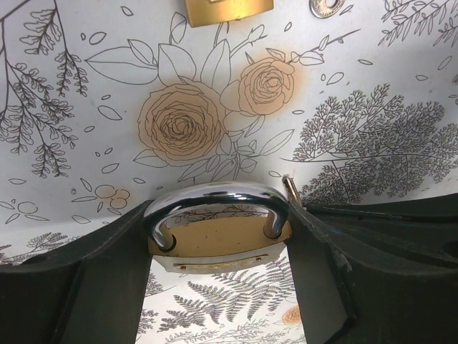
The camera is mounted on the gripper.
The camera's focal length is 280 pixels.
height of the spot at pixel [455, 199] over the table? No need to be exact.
approx. 43 mm
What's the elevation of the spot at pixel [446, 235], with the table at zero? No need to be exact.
approx. 58 mm
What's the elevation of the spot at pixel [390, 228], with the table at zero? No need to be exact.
approx. 43 mm
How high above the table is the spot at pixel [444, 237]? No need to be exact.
approx. 59 mm
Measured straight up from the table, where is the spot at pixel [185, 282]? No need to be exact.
approx. 0 mm
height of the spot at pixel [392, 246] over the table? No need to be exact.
approx. 51 mm
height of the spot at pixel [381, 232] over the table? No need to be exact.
approx. 43 mm
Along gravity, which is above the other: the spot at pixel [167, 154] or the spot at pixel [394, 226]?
the spot at pixel [394, 226]
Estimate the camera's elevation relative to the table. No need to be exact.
approx. 115 mm
